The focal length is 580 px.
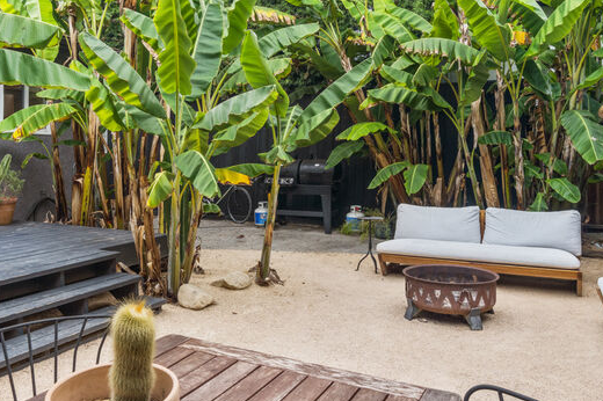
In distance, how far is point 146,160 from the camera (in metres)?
5.74

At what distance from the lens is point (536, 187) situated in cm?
705

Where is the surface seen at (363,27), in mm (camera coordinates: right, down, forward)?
(774, -2239, 7365)

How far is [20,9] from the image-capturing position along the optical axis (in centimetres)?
410

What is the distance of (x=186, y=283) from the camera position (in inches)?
211

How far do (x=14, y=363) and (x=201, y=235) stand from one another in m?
5.63

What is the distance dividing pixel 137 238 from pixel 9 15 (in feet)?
9.55

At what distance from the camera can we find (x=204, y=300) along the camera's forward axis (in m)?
5.05

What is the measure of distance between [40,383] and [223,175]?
2.35 m

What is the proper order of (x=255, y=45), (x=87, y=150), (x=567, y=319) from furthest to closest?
(x=87, y=150) > (x=567, y=319) > (x=255, y=45)

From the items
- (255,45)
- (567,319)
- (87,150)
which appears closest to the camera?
(255,45)

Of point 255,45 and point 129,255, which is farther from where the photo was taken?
point 129,255

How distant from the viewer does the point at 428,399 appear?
1.67 meters

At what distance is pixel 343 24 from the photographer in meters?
10.3

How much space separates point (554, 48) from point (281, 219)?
5.37m

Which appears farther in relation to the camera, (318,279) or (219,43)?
(318,279)

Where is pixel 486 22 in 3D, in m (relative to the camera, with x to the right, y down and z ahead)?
(1.74, -1.71, 5.54)

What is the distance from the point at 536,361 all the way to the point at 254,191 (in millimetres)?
6854

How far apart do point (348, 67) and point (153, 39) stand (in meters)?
3.53

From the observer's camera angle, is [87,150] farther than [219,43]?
Yes

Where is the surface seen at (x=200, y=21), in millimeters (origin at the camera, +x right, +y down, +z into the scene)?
(-878, -1536, 4791)

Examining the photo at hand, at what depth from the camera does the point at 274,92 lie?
4.48 meters

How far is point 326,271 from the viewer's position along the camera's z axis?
262 inches
